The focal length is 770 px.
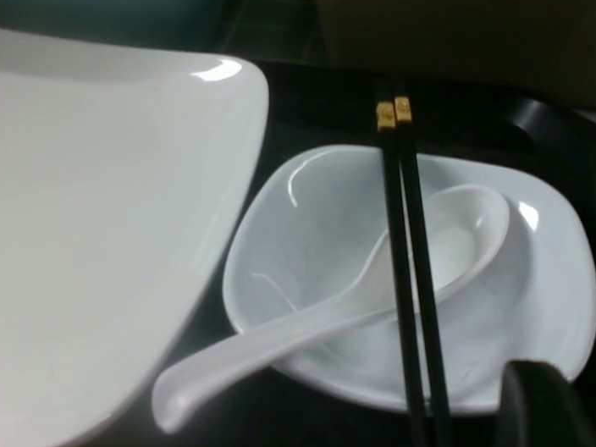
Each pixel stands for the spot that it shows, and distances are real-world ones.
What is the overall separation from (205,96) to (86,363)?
0.162 metres

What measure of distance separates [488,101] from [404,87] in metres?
0.045

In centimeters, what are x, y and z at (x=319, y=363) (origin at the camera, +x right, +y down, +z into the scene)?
(0.7, 4.7, 25.5)

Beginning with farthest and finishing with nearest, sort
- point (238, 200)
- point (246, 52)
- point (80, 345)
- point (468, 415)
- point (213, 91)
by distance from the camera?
point (246, 52), point (213, 91), point (238, 200), point (80, 345), point (468, 415)

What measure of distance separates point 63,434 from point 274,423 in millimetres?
69

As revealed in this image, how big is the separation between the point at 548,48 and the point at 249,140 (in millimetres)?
155

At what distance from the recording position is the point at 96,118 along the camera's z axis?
384mm

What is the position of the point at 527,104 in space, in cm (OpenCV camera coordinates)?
(11.7, -6.1, 38.7)

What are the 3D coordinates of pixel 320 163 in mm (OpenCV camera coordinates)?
(10, -25, 327)

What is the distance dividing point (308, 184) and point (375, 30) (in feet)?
0.356

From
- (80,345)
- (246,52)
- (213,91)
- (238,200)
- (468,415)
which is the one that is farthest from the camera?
(246,52)

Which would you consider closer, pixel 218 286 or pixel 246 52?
pixel 218 286

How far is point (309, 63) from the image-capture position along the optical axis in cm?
43.6

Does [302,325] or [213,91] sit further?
[213,91]

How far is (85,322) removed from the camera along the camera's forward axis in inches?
11.37

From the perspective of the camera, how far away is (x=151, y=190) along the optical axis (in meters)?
0.346

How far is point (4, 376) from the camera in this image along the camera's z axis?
0.886 feet

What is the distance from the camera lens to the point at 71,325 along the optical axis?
28.8 cm

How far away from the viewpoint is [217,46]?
0.447 metres

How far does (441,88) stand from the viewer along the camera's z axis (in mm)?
401

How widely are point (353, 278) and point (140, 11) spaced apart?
197 mm

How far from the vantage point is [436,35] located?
379 millimetres

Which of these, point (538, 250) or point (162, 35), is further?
point (162, 35)
